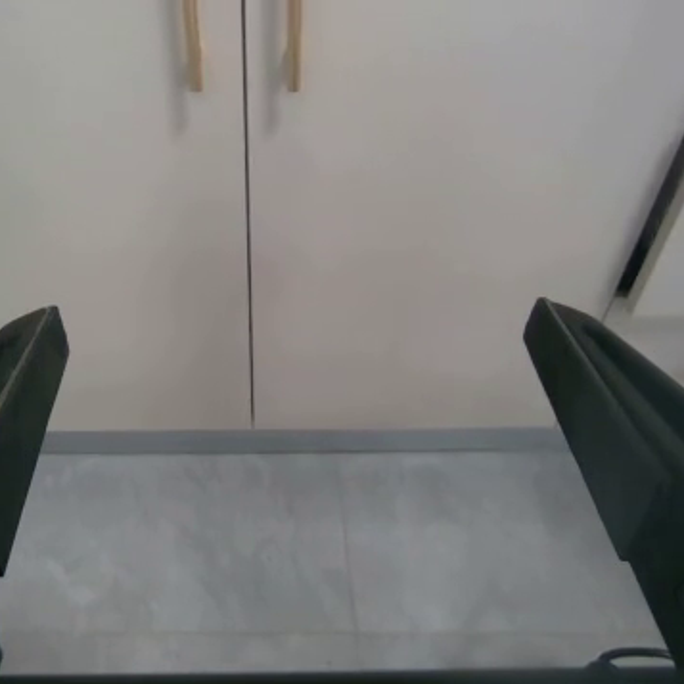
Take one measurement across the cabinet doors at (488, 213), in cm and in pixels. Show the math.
Actual size ≈ 40.1 cm
Edges: (251, 213), (644, 213)
Size in the image = 644 - 251 = 393 px
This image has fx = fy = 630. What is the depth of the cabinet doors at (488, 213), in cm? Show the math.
Depth = focal length × actual size / size in the image = 630 × 40.1 / 393 = 64.3 cm
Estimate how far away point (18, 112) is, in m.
0.548
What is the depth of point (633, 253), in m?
0.672
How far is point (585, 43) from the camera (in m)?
0.515
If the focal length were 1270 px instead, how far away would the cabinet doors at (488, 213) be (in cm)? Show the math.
Depth = focal length × actual size / size in the image = 1270 × 40.1 / 393 = 129.6 cm
